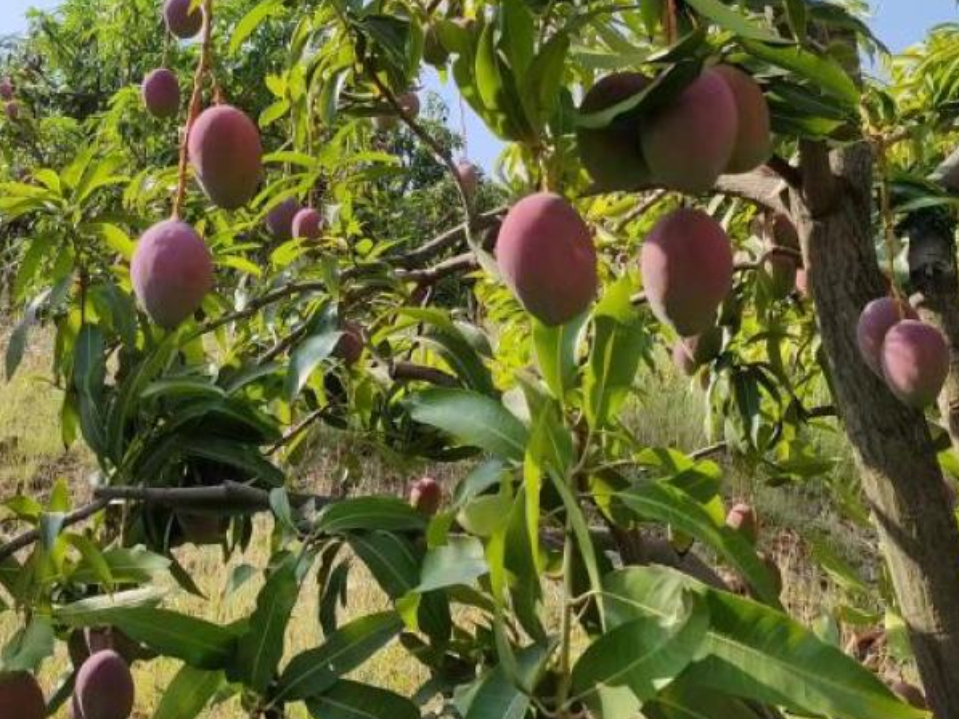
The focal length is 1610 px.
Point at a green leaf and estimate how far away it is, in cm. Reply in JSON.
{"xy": [789, 666], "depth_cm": 100.5}
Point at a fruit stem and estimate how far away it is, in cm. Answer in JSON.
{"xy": [199, 77], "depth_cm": 125.8}
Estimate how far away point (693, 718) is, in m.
1.11
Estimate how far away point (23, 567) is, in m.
1.54
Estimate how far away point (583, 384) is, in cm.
131.3
